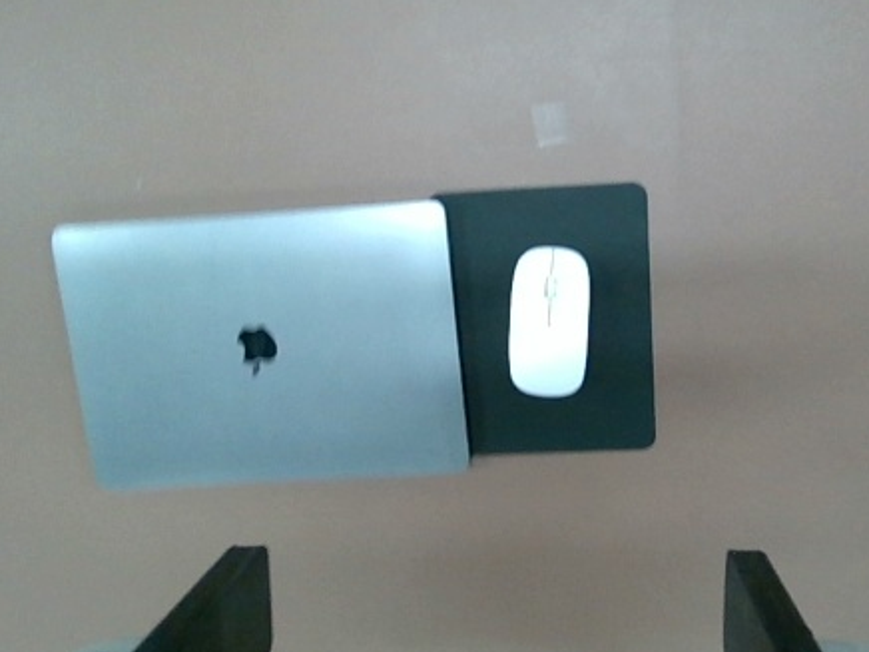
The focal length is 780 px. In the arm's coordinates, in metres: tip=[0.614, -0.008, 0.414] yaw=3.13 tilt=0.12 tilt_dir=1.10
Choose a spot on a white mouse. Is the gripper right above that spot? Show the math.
White mouse: at (553, 276)
Where the gripper would land: (565, 247)
Error right in the picture: about -0.009 m
Error up in the picture: about -0.021 m
Picture right, in the arm's axes = (cos(yaw), sin(yaw)) = (cos(3.13), sin(3.13)) = (-1.000, 0.012)
Picture up, in the arm's axes = (-sin(yaw), cos(yaw)) = (-0.012, -1.000)
Move = error right * picture right + error up * picture up = -0.009 * (-1.000, 0.012) + (-0.021) * (-0.012, -1.000) = (0.009, 0.021) m
New position = tip + move = (0.614, -0.008) + (0.009, 0.021) = (0.623, 0.013) m
Length of the move = sqrt(0.009^2 + 0.021^2) = 0.023 m
Lined up (within 0.02 m)? 0.023 >= 0.02, so no
